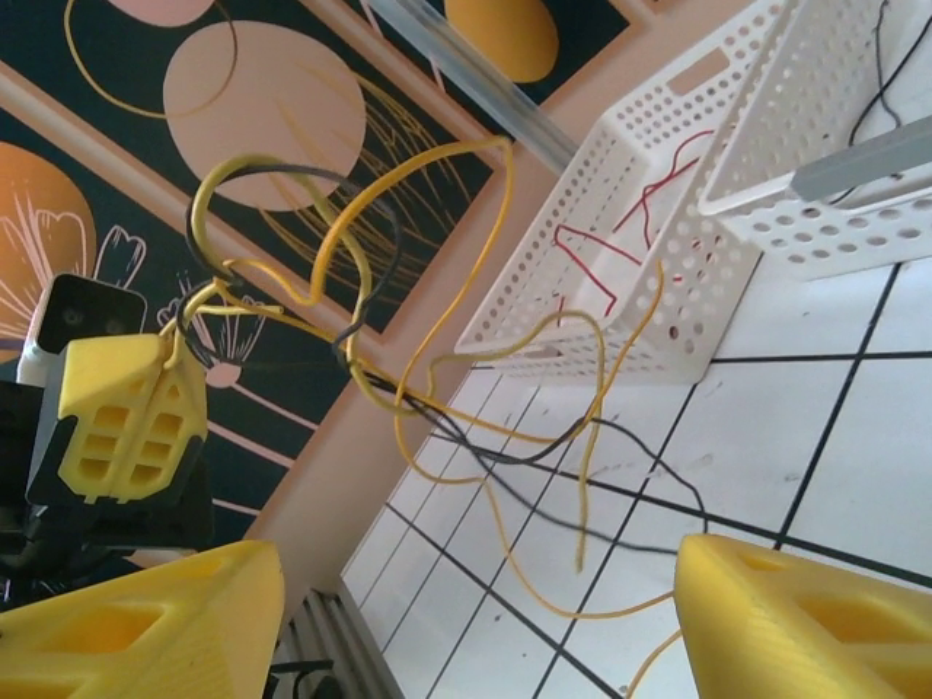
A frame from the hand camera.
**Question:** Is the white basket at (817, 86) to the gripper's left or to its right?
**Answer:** right

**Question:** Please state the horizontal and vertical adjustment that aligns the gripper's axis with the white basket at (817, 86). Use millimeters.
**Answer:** right: 226 millimeters, up: 64 millimeters

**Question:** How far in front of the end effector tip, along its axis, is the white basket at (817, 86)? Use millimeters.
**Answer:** 344 millimeters

